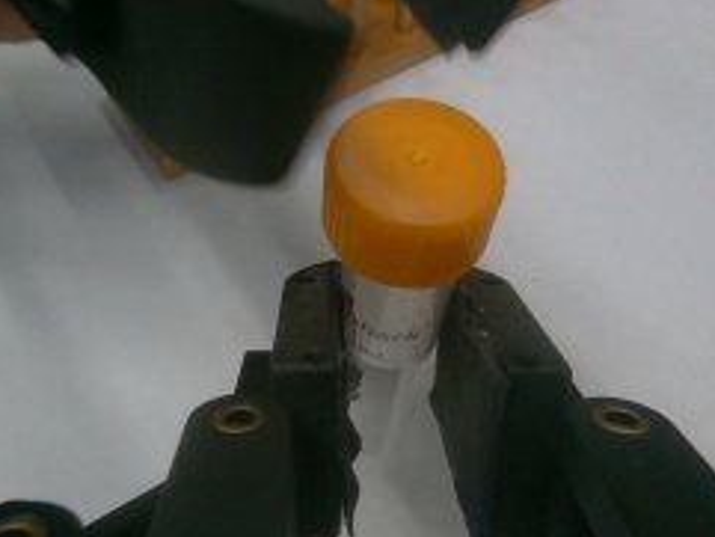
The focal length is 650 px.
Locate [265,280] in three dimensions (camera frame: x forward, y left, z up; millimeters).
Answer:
(252, 36, -5)

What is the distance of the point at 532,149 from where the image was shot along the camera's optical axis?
0.974 feet

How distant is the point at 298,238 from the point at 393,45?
4.48 inches

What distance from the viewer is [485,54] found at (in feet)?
1.09

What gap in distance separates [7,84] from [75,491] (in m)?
0.21

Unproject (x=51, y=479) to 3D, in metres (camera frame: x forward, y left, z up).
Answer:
(0.206, 0.101, -0.070)

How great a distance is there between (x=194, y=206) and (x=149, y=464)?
11.1 cm

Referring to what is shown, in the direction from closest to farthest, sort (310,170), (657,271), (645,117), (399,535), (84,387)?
(399,535) → (84,387) → (657,271) → (310,170) → (645,117)

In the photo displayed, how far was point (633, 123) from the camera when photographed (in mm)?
309

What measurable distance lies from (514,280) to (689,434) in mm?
81

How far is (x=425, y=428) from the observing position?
0.22 m

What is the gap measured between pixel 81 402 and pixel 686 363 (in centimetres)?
21.8

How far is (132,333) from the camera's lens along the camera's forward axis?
0.24 m

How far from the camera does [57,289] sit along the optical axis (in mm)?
247

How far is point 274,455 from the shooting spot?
63mm

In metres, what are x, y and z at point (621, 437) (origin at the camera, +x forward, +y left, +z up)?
(0.068, -0.027, -0.018)

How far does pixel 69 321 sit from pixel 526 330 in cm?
20.4

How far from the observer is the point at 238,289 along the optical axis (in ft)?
0.82

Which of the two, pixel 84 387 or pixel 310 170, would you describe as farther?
pixel 310 170

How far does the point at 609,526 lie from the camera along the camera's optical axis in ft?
0.19

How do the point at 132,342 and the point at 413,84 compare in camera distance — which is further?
the point at 413,84

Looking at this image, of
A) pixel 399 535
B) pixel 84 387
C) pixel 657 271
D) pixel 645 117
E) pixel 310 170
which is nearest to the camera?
pixel 399 535

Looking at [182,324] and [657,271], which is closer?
[182,324]
